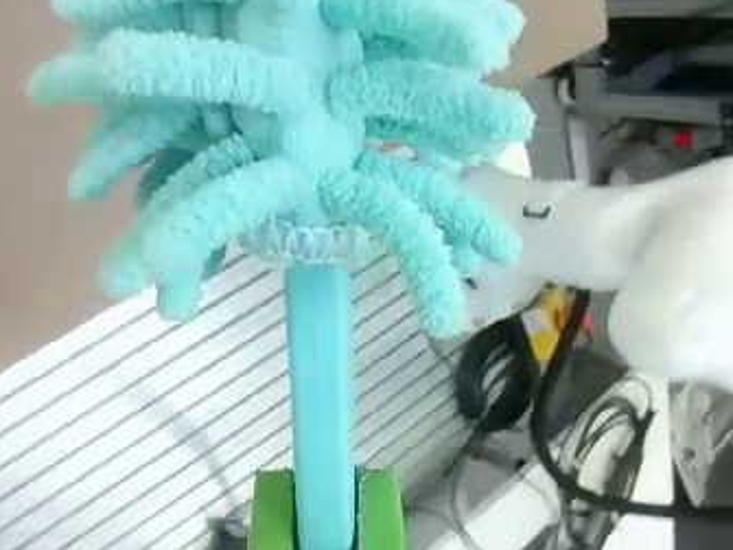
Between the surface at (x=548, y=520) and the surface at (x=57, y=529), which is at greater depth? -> The surface at (x=548, y=520).
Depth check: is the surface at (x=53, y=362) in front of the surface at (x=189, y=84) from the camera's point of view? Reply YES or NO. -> NO.
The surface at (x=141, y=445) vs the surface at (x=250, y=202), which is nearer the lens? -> The surface at (x=250, y=202).
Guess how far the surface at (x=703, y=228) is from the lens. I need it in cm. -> 71.3 cm.
